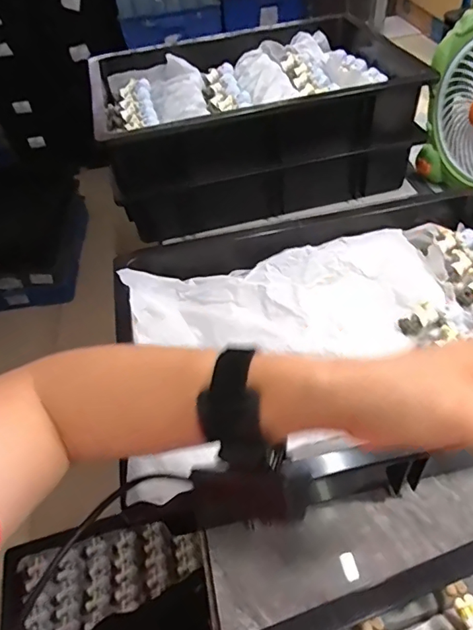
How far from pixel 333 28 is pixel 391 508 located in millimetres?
789

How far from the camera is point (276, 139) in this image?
0.626 metres

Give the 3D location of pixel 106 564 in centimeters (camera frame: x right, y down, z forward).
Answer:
(-31.6, 60.4, 116.9)

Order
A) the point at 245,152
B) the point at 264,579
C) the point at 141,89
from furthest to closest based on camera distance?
the point at 141,89 > the point at 245,152 > the point at 264,579

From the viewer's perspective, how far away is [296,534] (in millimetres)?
407

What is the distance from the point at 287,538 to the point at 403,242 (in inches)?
14.18

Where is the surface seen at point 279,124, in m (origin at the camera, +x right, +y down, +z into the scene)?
(0.054, -0.240, 0.606)

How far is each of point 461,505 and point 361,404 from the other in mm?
266

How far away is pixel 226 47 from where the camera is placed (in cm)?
90.2

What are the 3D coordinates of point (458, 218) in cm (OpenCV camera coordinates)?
(27.2, -11.8, 59.0)

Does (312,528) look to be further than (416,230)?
No

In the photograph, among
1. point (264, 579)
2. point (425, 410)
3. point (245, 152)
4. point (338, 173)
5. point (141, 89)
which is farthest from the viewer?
point (141, 89)

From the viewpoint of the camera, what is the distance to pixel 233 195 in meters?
0.695

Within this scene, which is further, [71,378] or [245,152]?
[245,152]

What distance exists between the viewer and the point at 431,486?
0.426 meters

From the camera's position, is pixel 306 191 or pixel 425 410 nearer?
pixel 425 410

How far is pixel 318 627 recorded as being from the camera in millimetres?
284

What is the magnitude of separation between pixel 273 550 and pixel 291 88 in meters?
0.624

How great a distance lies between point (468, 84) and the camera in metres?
0.652

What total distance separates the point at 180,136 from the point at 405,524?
1.613ft

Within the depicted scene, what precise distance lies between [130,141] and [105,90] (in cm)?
37.7

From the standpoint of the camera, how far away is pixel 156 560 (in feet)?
3.833

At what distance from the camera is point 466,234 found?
1.879 feet
